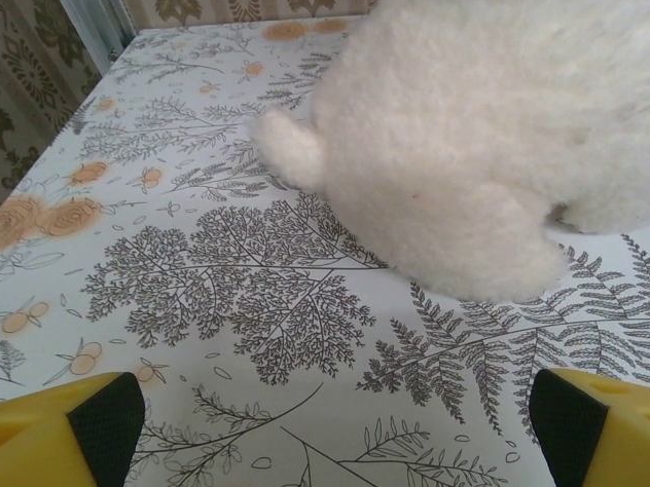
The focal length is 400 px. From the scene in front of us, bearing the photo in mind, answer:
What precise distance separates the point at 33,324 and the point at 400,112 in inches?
7.53

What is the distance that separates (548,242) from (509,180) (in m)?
0.04

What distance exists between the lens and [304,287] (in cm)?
18.8

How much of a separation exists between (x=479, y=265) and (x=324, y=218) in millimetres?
90

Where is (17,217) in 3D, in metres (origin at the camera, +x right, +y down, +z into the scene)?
(-0.183, -0.016, 0.238)

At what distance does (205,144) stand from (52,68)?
0.720ft

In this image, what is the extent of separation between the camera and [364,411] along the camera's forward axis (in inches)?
5.92

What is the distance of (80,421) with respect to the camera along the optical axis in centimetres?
7.3

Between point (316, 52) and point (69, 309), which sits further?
point (316, 52)

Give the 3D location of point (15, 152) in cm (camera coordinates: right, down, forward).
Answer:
(-25.6, -7.5, 32.9)

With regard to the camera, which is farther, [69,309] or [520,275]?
[69,309]

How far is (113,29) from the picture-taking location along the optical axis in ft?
1.35

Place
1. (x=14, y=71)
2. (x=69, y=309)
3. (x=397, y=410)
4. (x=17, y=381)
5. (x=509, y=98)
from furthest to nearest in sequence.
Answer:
1. (x=14, y=71)
2. (x=69, y=309)
3. (x=17, y=381)
4. (x=397, y=410)
5. (x=509, y=98)

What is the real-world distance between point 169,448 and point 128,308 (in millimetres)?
70

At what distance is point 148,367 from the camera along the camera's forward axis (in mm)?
170

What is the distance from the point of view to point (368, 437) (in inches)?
5.69

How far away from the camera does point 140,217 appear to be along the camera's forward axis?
228mm

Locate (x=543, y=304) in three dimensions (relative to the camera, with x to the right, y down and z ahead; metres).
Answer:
(0.094, 0.026, 0.170)

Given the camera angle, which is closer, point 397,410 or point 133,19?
point 397,410

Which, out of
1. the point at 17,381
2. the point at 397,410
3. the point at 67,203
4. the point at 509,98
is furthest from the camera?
the point at 67,203

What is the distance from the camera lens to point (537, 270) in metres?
0.15

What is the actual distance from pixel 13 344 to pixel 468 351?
0.20 meters

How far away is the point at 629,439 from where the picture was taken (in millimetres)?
63
